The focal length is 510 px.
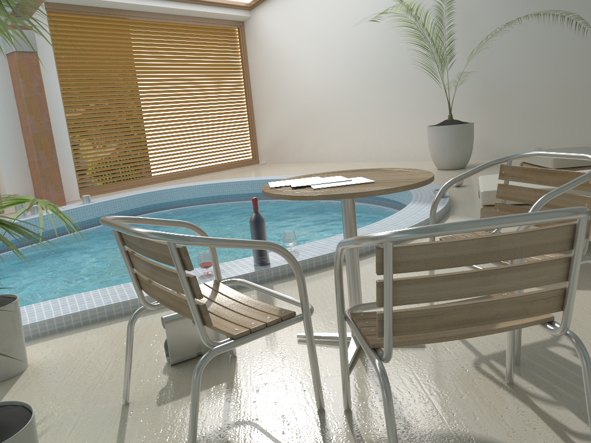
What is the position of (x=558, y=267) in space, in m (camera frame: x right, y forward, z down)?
(0.67, 1.31, 0.12)

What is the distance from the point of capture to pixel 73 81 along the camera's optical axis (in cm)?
832

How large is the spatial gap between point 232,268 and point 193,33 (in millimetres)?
8148

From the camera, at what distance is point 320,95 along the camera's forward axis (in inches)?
391

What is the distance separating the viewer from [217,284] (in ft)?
6.77

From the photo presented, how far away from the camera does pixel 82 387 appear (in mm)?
2089

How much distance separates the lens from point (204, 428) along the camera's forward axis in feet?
5.66

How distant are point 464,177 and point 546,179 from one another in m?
0.35

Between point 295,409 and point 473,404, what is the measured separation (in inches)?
23.7

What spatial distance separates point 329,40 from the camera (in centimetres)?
951

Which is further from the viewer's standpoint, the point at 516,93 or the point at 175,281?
the point at 516,93

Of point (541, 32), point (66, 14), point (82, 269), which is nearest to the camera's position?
point (82, 269)

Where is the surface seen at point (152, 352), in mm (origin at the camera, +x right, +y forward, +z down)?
(-657, 2353, 601)

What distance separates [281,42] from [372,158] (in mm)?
3053

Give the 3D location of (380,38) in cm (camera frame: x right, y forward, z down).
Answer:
(147, 885, -316)

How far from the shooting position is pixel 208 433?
1.70m

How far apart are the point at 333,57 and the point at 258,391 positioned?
8.50 m

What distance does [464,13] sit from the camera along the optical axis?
785 centimetres

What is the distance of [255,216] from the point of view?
3217 millimetres

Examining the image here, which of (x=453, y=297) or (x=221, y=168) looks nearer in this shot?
(x=453, y=297)

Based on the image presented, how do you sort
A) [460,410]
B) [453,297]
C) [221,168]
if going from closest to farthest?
[453,297] < [460,410] < [221,168]

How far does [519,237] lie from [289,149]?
9620 millimetres
